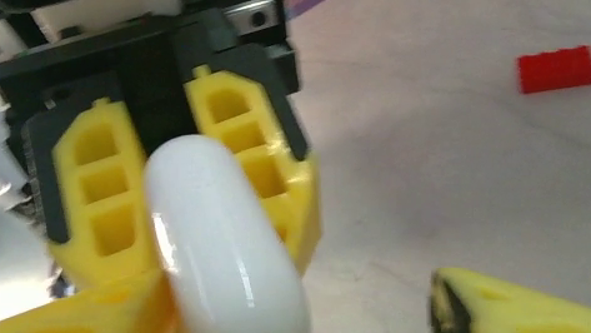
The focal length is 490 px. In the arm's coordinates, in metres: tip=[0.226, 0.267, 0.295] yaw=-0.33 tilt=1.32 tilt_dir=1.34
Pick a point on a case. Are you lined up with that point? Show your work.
Case: at (228, 272)
Going straight down, the gripper lands at: (303, 294)
Error right in the image ≈ -0.006 m
Error up in the image ≈ -0.004 m
Image right, in the arm's axes = (cos(yaw), sin(yaw)) = (cos(-0.33), sin(-0.33)) = (0.946, -0.324)
Image up, in the arm's axes = (-sin(yaw), cos(yaw)) = (0.324, 0.946)
Move = error right × image right + error up × image up = -0.006 × (0.946, -0.324) + (-0.004) × (0.324, 0.946) = (-0.007, -0.002) m
Goal = tip + move = (0.226, 0.267) + (-0.007, -0.002) = (0.219, 0.265) m
Distance to move = √((-0.007)² + (-0.002)²) = 0.007 m
Lined up (within 0.02 m)? 0.007 < 0.02, so yes
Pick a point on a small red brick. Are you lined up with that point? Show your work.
Small red brick: at (557, 69)
Going straight down, the gripper lands at: (303, 294)
Error right in the image ≈ 0.149 m
Error up in the image ≈ 0.308 m
Image right, in the arm's axes = (cos(yaw), sin(yaw)) = (cos(-0.33), sin(-0.33)) = (0.946, -0.324)
Image up, in the arm's axes = (-sin(yaw), cos(yaw)) = (0.324, 0.946)
Move = error right × image right + error up × image up = 0.149 × (0.946, -0.324) + 0.308 × (0.324, 0.946) = (0.241, 0.243) m
Goal = tip + move = (0.226, 0.267) + (0.241, 0.243) = (0.467, 0.510) m
Distance to move = √(0.241² + 0.243²) = 0.342 m
Lined up (within 0.02 m)? 0.342 ≥ 0.02, so no
